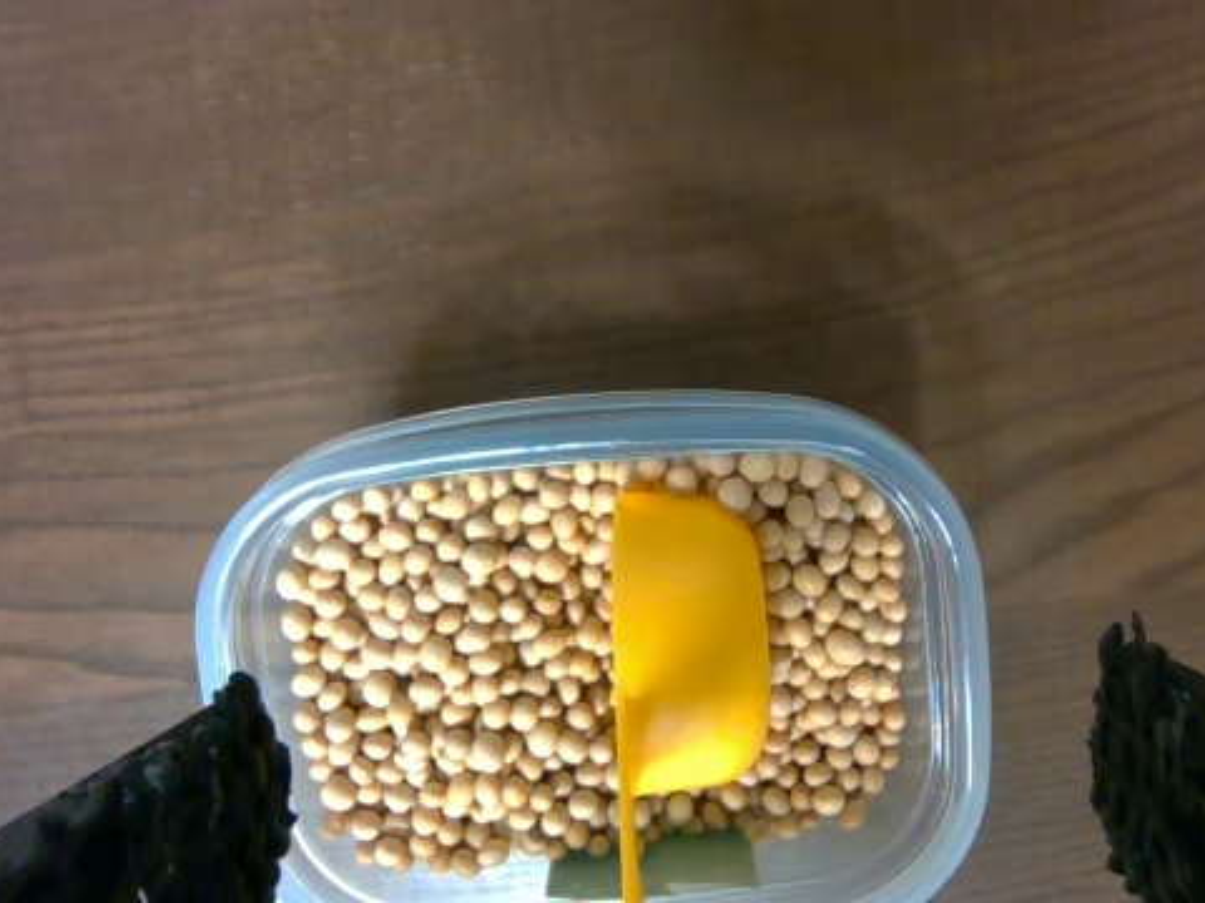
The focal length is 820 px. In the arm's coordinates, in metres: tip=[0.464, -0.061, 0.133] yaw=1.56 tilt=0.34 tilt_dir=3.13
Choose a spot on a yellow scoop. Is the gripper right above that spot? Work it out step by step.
Yellow scoop: pixel (689, 588)
Spot straight below the gripper: (663, 590)
Gap right in the image ≈ 0.005 m
Gap up in the image ≈ 0.000 m
Image right, in the arm's axes = (cos(yaw), sin(yaw)) = (cos(1.56), sin(1.56)) = (0.011, 1.000)
Image up, in the arm's axes = (-sin(yaw), cos(yaw)) = (-1.000, 0.011)
Move = gap right × image right + gap up × image up = 0.005 × (0.011, 1.000) + 0.000 × (-1.000, 0.011) = (0.000, 0.005) m
Goal = tip + move = (0.464, -0.061) + (0.000, 0.005) = (0.464, -0.056) m
Distance to move = √(0.000² + 0.005²) = 0.005 m
Lined up (within 0.02 m)? 0.005 < 0.02, so yes
